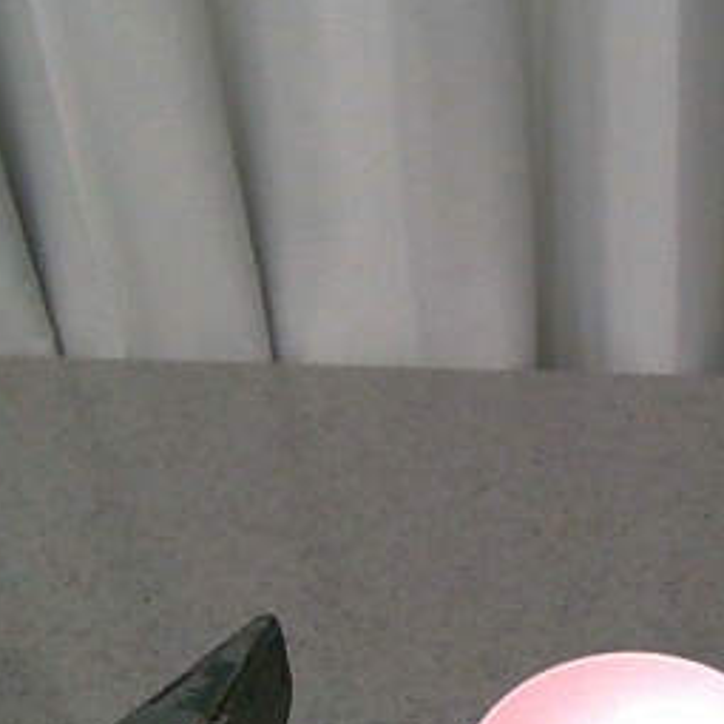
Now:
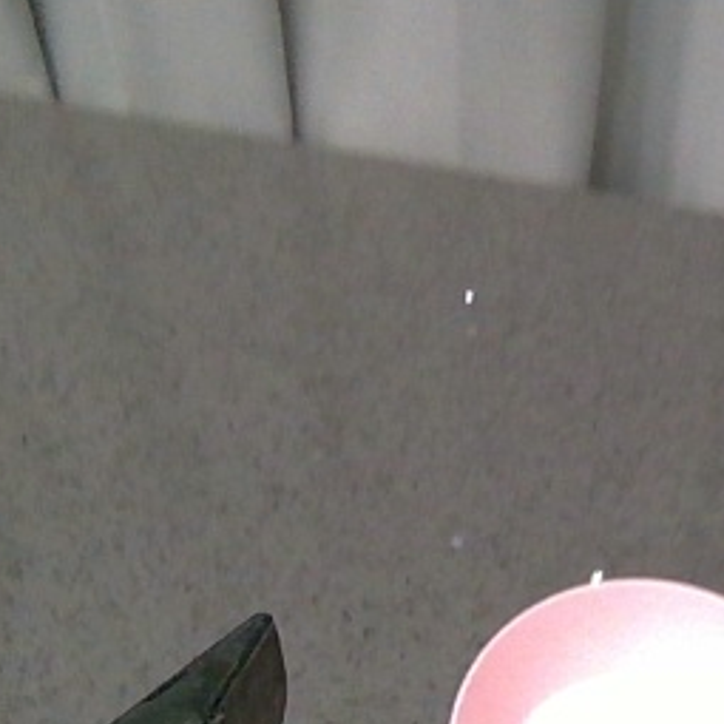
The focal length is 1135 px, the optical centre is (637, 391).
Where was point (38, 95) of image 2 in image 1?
[45, 352]
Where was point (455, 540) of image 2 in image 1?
[448, 663]
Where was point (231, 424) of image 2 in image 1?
[240, 594]
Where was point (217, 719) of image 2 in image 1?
on the gripper
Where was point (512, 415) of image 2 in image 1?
[488, 556]
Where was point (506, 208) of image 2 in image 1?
[466, 392]
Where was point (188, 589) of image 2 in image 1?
out of view
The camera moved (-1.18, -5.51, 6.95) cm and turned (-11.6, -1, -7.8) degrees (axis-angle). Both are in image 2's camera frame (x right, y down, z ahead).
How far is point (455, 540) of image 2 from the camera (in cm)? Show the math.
Same point in image 1: (448, 663)
Lens distortion: small
Corrected for the turn = (448, 663) rotated by (11.6, 1, 7.8) degrees = (454, 403)
Disparity in y = 403 - 540 = -137 px
Pixels from centre = 403 - 391 = 12 px
Depth = (focal length × move down - pixels from centre × move ahead) / disparity = (1135 × (-5.51) - 12 × 6.95) / (-137) = (-6253.85 - 83.4) / (-137) = -6337.25 / (-137) = 46.3 cm
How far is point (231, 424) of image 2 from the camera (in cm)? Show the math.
Same point in image 1: (240, 594)
Lens distortion: small
Corrected for the turn = (240, 594) rotated by (11.6, 1, 7.8) degrees = (258, 309)
Disparity in y = 309 - 424 = -115 px
Pixels from centre = 309 - 391 = -82 px
Depth = (focal length × move down - pixels from centre × move ahead) / disparity = (1135 × (-5.51) - (-82) × 6.95) / (-115) = (-6253.85 - (-569.9)) / (-115) = -5683.95 / (-115) = 49.4 cm
